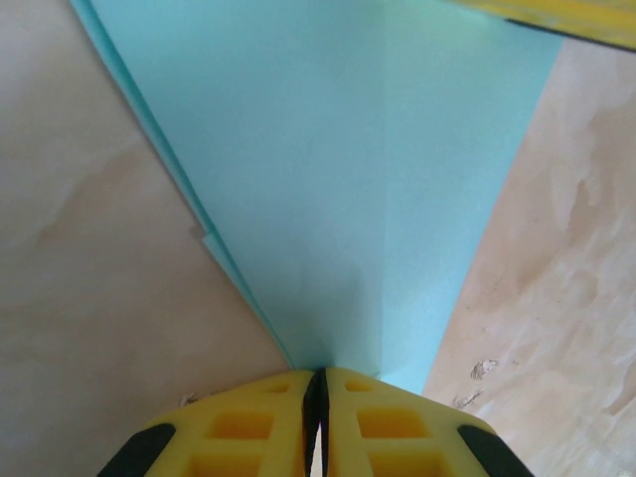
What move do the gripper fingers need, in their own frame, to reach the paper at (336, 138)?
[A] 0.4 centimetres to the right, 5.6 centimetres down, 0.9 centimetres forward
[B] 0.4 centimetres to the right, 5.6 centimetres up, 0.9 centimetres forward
[B] 0.4 centimetres to the right, 5.6 centimetres up, 0.9 centimetres forward
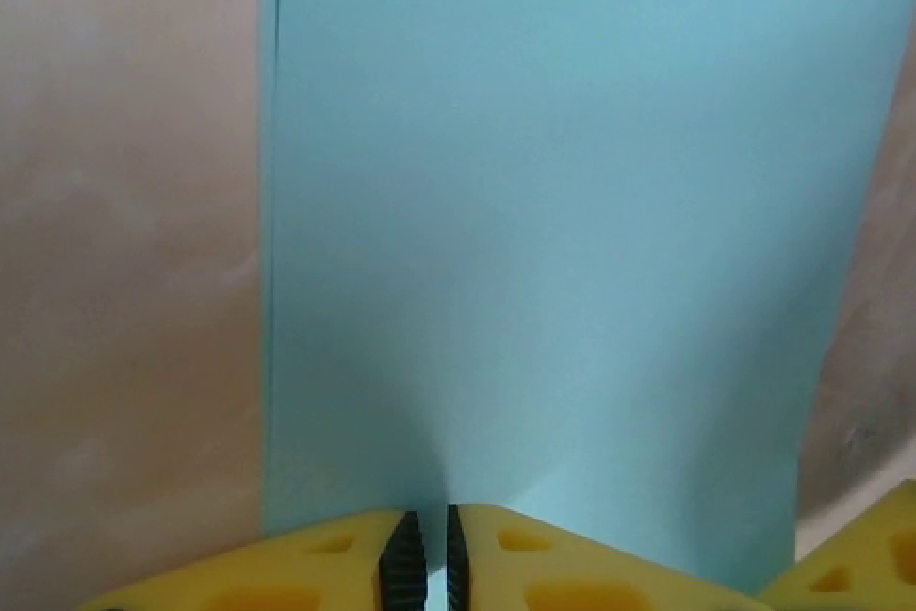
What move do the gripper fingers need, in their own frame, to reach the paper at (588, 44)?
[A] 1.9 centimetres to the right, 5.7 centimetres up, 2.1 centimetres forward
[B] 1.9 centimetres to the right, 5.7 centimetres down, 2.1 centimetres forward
[A] 1.9 centimetres to the right, 5.7 centimetres up, 2.1 centimetres forward
